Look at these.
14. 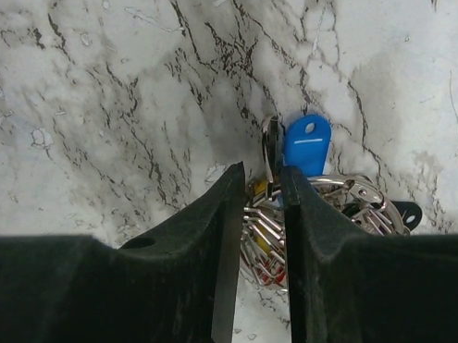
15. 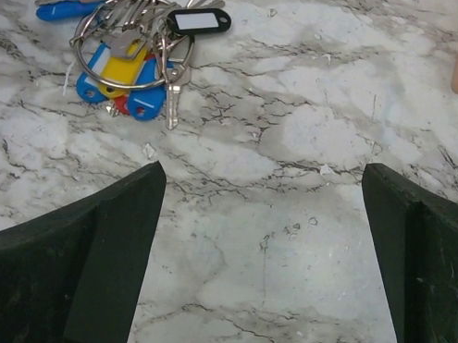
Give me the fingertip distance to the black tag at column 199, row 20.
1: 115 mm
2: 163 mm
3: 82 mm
2: 163 mm
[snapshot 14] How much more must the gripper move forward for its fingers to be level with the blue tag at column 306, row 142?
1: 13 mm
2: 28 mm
1: 13 mm
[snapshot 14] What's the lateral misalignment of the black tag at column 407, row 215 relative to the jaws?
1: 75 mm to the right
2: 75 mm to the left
1: 75 mm to the right
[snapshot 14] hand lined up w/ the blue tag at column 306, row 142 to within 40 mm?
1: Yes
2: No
1: Yes
